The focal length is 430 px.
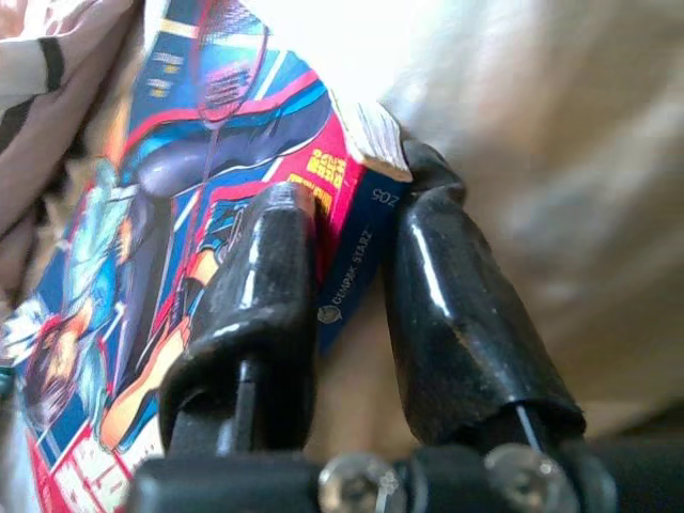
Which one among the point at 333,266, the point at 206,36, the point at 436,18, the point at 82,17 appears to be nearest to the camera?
the point at 333,266

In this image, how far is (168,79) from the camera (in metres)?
0.18

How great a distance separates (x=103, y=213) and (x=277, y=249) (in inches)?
7.45

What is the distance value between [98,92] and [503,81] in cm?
29.7

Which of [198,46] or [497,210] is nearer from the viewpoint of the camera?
[497,210]

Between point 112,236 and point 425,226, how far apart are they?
0.17m

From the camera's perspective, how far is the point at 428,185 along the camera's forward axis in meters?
0.08

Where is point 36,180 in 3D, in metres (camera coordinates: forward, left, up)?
(0.304, 0.214, 0.052)

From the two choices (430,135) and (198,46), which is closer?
(430,135)

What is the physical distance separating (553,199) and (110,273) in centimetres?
17.2

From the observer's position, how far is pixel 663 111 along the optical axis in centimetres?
9.3

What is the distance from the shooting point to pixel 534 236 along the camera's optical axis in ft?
0.31

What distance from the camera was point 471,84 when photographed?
96mm

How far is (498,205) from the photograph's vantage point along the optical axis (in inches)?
3.63

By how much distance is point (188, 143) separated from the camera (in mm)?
169

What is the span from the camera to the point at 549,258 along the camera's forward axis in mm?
98

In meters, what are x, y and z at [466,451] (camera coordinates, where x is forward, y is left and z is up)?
(0.056, -0.017, -0.027)

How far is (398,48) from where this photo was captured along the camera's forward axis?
10.7cm

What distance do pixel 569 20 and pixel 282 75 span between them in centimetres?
7.8

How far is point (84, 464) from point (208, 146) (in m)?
0.13

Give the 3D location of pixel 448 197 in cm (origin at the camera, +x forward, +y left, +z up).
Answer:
(8.3, -2.2, 1.1)

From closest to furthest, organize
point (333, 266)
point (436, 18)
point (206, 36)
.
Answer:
point (333, 266)
point (436, 18)
point (206, 36)

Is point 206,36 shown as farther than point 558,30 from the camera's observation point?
Yes
